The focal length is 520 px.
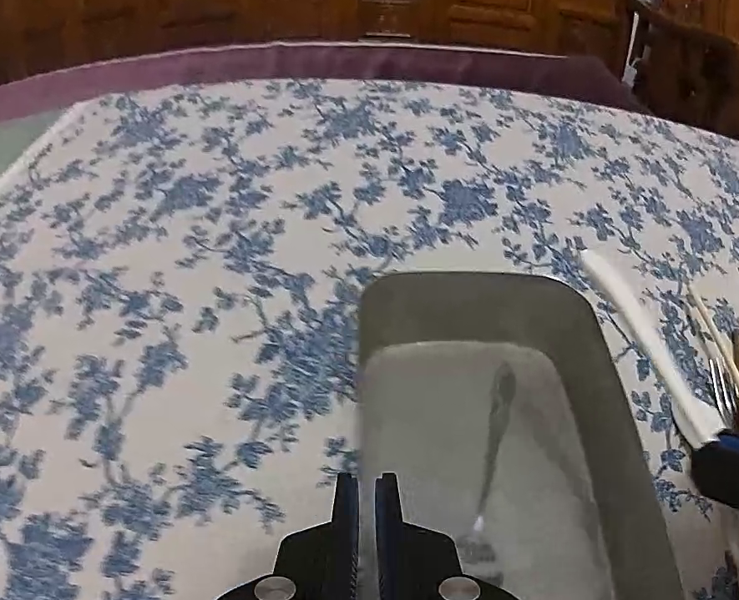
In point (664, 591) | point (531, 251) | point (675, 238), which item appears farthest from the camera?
point (675, 238)

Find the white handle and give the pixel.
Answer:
(639,337)

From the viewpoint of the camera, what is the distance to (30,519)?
0.205 meters

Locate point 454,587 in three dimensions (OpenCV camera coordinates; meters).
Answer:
(0.015, 0.049, 0.077)

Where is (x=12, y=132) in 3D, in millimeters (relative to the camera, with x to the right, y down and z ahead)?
(-477, -243, 547)

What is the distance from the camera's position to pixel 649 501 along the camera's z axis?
179mm

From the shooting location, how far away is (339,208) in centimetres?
39.4

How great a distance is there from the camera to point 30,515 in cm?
20.7

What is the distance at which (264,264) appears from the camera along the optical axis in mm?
344

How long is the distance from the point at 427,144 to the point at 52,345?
1.206 feet

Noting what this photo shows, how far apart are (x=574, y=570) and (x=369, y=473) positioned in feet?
0.360

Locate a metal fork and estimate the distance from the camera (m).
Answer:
(493,462), 0.240 m

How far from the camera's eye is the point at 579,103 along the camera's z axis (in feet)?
1.967

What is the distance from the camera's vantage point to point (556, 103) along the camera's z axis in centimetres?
58.9

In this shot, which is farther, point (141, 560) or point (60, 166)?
point (60, 166)

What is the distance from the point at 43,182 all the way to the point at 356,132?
0.321 metres

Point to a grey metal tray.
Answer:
[614, 398]

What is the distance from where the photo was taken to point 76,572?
0.621ft

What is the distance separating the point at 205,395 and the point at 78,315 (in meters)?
0.123

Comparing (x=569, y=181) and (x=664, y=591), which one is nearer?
(x=664, y=591)
